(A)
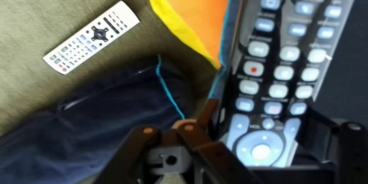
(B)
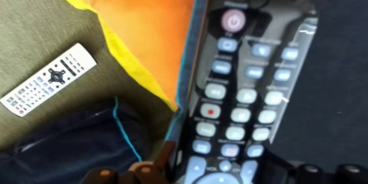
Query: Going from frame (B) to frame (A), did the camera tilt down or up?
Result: down
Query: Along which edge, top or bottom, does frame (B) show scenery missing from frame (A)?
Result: top
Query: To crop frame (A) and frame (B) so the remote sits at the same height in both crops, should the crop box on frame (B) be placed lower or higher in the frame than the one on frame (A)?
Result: lower
